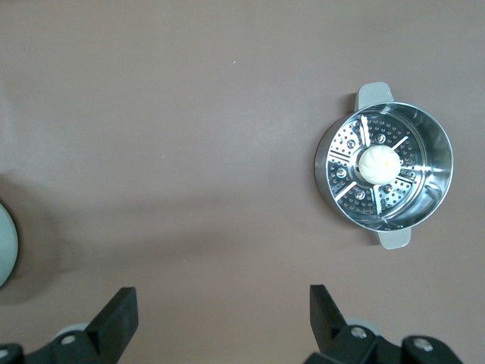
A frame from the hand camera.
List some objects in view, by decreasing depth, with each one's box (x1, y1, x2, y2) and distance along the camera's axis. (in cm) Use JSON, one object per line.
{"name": "white ball", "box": [358, 146, 401, 185], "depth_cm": 56.7}
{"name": "metal steamer pot", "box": [314, 82, 453, 249], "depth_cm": 56.3}
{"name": "light green round object", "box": [0, 204, 18, 287], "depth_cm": 55.2}

